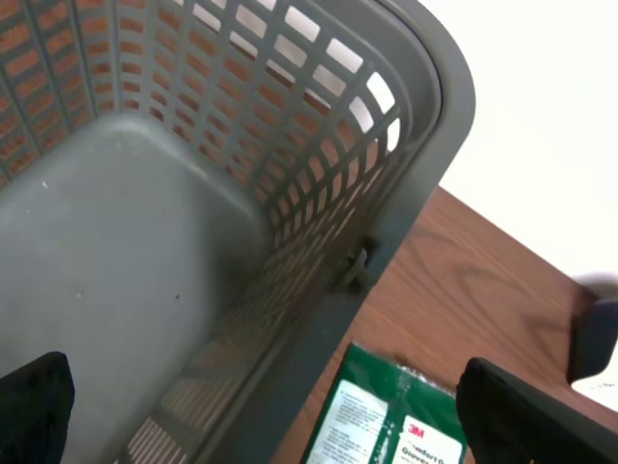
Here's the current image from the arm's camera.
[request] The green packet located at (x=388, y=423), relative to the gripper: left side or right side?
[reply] right
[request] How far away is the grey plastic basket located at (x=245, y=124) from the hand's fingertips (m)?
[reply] about 0.311 m
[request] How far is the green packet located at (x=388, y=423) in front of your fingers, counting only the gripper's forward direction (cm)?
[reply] about 20.9 cm
